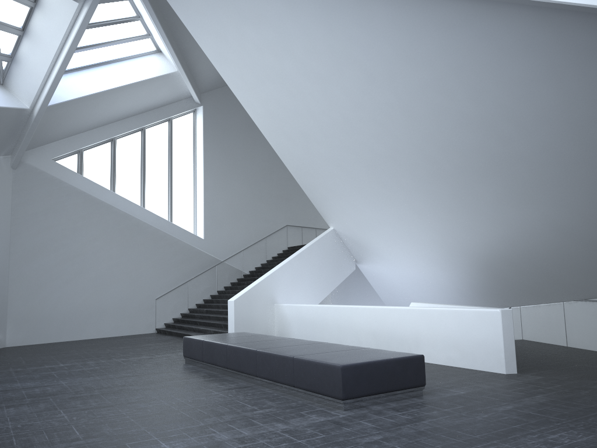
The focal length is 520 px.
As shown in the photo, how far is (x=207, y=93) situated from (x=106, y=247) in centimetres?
841

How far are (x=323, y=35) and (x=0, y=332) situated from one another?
13.0 meters

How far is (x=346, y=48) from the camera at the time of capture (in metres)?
10.1

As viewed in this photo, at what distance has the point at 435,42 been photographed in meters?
8.41

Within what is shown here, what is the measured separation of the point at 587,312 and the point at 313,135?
789cm

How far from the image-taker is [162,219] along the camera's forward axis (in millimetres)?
20509

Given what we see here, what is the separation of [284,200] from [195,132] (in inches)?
227

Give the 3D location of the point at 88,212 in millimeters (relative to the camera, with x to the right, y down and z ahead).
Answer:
(-7401, -401, 18256)

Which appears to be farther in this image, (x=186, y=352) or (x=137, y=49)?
(x=137, y=49)

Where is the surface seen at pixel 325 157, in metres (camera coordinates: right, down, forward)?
(0.77, -1.89, 14.66)

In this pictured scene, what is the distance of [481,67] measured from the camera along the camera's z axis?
8.19 meters

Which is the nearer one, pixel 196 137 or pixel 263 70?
pixel 263 70

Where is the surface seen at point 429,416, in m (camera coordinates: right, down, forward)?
(1.55, 2.29, 6.14)

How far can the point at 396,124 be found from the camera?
11.0 meters

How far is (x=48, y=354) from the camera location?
13.6 m

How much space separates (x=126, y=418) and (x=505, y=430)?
447 cm

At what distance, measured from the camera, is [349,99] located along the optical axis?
1145 cm

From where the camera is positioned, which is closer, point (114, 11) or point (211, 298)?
point (114, 11)

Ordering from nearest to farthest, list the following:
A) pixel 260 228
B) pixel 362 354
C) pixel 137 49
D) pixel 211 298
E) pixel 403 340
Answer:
pixel 362 354
pixel 403 340
pixel 137 49
pixel 211 298
pixel 260 228

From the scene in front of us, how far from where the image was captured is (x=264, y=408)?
6.80m

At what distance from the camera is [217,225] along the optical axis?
22.6 metres

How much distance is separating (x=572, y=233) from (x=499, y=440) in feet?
20.4

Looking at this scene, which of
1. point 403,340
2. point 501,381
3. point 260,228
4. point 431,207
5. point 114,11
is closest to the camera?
point 501,381
